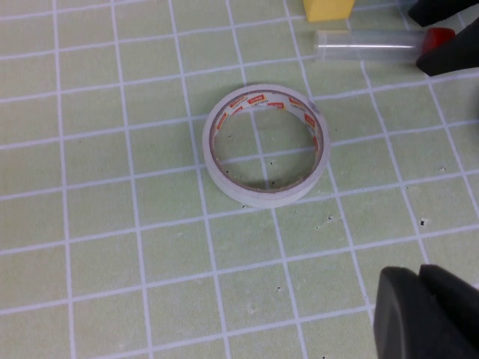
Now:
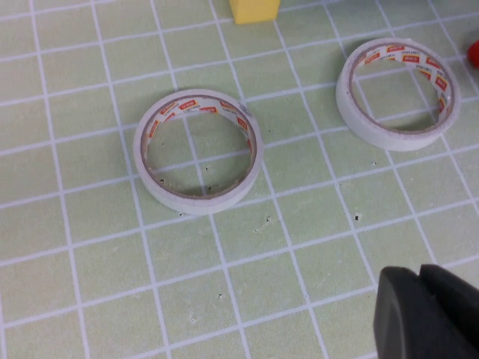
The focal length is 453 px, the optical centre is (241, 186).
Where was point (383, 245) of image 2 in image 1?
[449, 253]
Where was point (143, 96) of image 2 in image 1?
[213, 88]
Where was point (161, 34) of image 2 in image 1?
[233, 28]
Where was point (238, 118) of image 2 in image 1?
[305, 115]
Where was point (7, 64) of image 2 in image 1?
[87, 52]
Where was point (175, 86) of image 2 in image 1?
[244, 80]
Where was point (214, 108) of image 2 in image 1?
[281, 104]
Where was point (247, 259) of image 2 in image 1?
[307, 256]
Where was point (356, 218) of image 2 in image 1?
[422, 223]
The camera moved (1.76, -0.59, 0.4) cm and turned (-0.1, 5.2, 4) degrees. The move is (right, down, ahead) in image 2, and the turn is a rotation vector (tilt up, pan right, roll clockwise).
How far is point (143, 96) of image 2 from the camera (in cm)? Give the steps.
In image 1: (213, 88)
Lens distortion: small
With the camera's turn undone = (213, 88) rotated by (0.1, -5.2, -4) degrees = (164, 90)
Disparity in x = 164 - 143 = 21 px
Pixels from centre = 164 - 241 = -77 px
Depth = (focal length * move right - pixels from centre * move ahead) / disparity = (453 * 1.76 - (-77) * 0.4) / 21 = (797.28 - (-30.8)) / 21 = 828.08 / 21 = 39.4 cm
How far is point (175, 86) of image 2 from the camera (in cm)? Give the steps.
In image 1: (244, 80)
Lens distortion: small
With the camera's turn undone = (244, 80) rotated by (0.1, -5.2, -4) degrees = (195, 80)
Disparity in x = 195 - 175 = 20 px
Pixels from centre = 195 - 241 = -46 px
Depth = (focal length * move right - pixels from centre * move ahead) / disparity = (453 * 1.76 - (-46) * 0.4) / 20 = (797.28 - (-18.4)) / 20 = 815.68 / 20 = 40.8 cm
